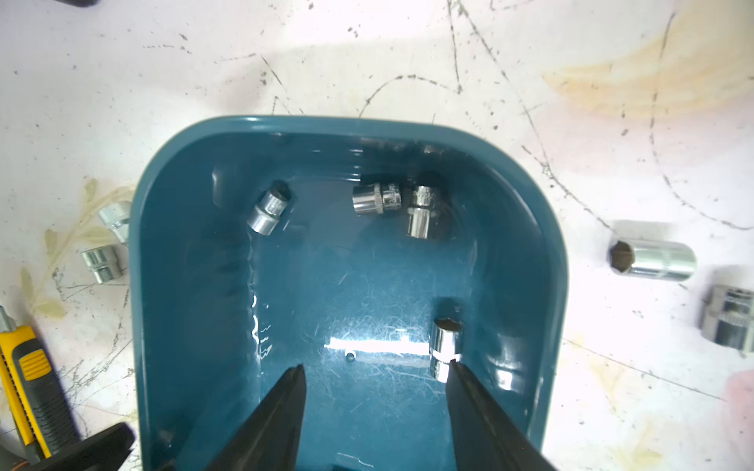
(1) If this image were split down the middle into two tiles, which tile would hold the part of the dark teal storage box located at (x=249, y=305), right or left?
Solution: Left.
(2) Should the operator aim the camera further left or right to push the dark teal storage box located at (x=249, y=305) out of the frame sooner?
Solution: Right.
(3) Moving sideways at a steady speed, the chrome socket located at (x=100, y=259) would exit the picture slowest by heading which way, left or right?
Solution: Right.
